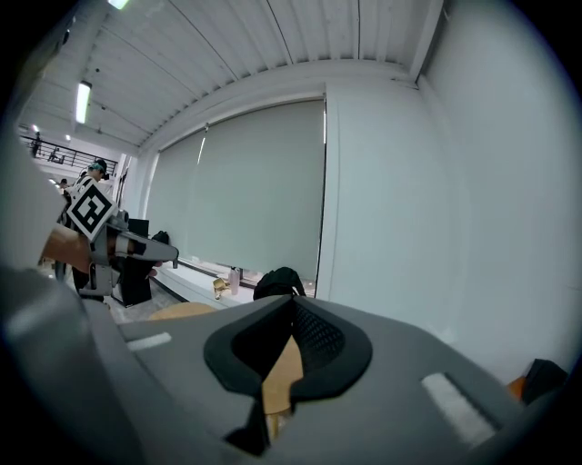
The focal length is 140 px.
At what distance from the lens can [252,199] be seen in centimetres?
131.5

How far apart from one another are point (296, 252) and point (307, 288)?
360 mm

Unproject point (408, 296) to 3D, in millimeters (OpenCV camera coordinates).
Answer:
(810, 473, 747)

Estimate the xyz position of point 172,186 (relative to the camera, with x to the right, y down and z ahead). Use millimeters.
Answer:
(-1973, -703, 1742)

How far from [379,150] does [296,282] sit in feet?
3.905

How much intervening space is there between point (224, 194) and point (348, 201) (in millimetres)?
1279

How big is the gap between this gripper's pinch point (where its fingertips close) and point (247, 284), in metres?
1.498

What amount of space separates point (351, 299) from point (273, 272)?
2.066 feet

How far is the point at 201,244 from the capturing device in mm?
1495

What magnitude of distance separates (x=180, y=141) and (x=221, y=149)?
1.286 metres

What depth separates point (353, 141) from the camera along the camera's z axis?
2.934 ft

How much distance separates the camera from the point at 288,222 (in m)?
1.224

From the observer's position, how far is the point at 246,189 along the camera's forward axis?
1.335 metres

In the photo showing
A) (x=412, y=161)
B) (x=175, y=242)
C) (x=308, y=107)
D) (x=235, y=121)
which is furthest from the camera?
(x=175, y=242)

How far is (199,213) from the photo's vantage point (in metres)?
1.515

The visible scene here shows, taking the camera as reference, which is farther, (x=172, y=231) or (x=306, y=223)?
(x=172, y=231)

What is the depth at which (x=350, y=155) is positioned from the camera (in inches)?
35.40

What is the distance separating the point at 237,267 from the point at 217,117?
201.9 cm

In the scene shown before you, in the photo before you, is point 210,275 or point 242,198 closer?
point 242,198

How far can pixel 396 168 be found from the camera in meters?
0.804

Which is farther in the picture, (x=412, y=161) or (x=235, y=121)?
(x=235, y=121)

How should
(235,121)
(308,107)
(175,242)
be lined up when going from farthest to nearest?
(175,242) → (235,121) → (308,107)

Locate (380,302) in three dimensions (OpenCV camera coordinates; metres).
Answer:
(0.605, 0.512, 0.802)

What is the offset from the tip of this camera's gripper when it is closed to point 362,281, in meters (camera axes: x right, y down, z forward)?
(0.473, 0.297, 0.743)

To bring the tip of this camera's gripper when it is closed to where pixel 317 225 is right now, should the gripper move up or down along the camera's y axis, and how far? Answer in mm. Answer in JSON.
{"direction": "up", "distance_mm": 89}

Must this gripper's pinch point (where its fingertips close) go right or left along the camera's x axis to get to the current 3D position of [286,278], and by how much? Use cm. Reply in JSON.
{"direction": "left", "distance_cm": 4.8}

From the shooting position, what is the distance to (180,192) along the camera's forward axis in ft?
5.453
